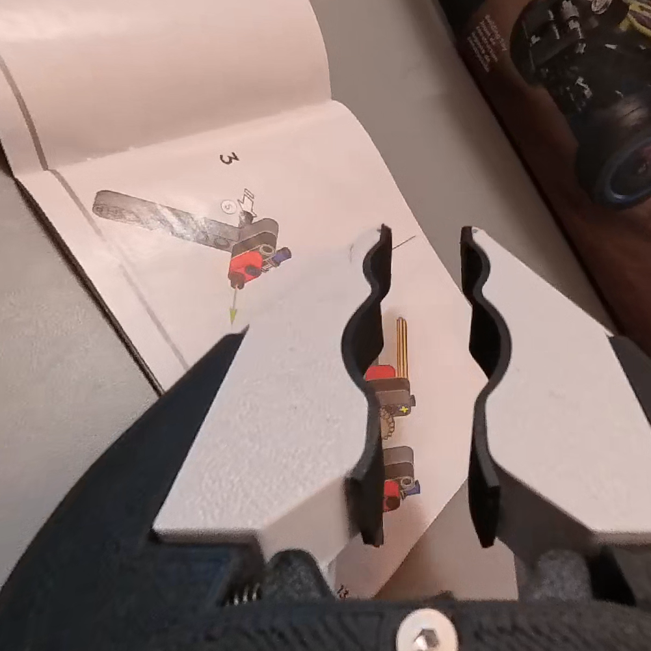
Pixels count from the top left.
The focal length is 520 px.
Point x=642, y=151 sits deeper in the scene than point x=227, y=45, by 26 mm.
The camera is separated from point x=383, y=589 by 147 mm.
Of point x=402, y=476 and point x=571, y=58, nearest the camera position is point x=402, y=476.
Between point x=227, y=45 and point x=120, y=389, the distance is 102 mm.
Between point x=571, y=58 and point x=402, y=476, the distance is 178 mm.
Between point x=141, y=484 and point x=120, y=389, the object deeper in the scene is point x=120, y=389.
